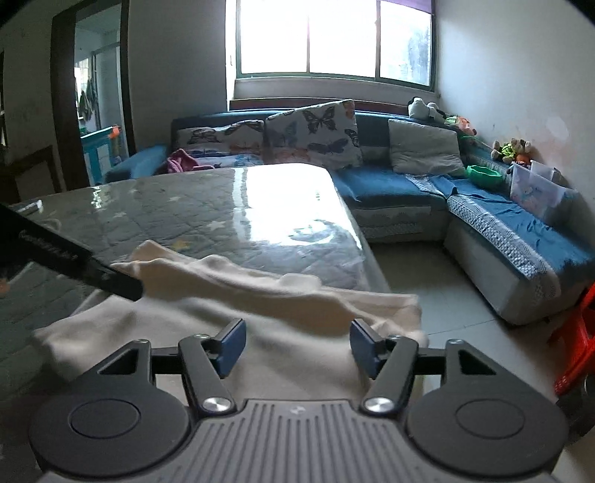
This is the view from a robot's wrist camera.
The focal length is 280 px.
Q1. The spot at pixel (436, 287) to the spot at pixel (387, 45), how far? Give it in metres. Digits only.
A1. 2.38

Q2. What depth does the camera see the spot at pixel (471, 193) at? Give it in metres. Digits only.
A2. 1.34

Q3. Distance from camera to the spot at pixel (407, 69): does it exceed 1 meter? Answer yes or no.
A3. Yes

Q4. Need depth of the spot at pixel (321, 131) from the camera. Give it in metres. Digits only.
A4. 1.65

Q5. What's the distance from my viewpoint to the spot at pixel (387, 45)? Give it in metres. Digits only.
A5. 2.02

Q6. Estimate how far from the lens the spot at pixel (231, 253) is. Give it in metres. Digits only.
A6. 0.29

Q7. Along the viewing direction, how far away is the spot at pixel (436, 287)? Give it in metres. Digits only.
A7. 1.23

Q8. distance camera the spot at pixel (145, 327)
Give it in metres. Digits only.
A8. 0.17

